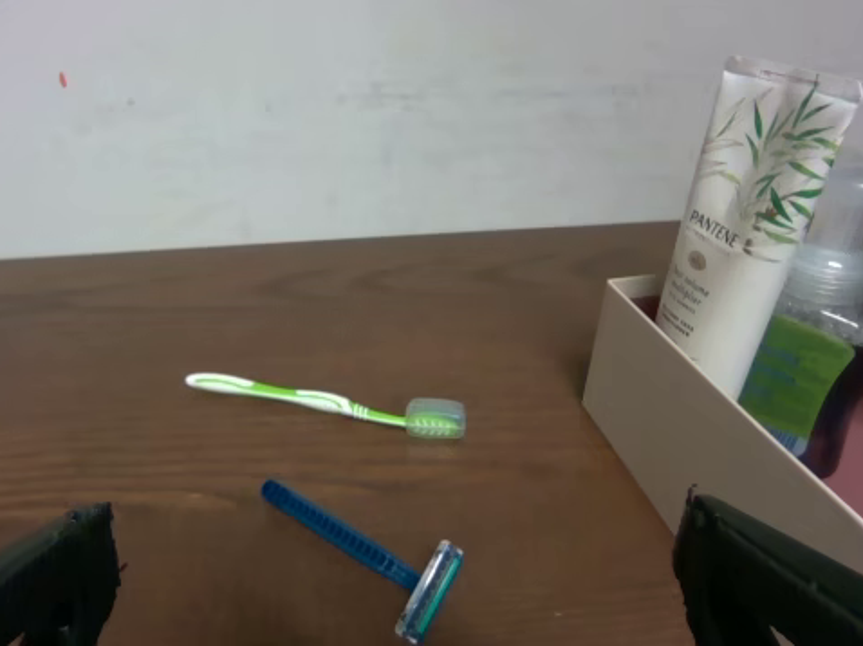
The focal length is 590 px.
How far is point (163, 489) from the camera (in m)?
0.323
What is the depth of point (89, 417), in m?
0.376
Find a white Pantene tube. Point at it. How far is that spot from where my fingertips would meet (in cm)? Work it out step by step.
Where the fingertips would meet: pixel (379, 529), depth ≈ 9.5 cm
White Pantene tube: pixel (742, 231), depth ≈ 24.9 cm
Forward = object depth - fingertip depth = 24.9 - 9.5 = 15.4 cm
Right of the fingertips ≈ 15.4 cm
Down from the fingertips ≈ -7.2 cm
Straight-line distance = sqrt(forward^2 + right^2 + down^2) = sqrt(15.4^2 + 15.4^2 + (-7.2)^2) = 22.9 cm
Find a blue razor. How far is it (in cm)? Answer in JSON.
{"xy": [352, 536], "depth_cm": 28.7}
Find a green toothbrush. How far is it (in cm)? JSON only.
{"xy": [327, 403], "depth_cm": 37.4}
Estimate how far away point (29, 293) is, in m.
0.521
